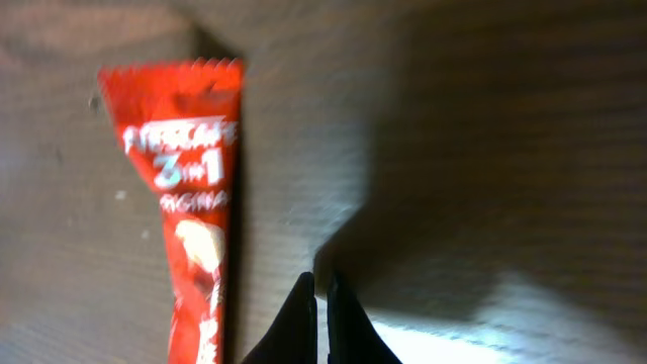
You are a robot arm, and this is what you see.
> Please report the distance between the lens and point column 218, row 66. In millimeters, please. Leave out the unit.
88
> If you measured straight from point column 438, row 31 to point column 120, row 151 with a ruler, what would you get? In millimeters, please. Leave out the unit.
114
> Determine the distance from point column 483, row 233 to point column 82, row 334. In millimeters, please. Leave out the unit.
205
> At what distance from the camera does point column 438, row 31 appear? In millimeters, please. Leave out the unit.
69
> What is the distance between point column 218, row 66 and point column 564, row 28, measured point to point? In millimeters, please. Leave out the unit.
78
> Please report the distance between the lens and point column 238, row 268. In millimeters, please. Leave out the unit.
113
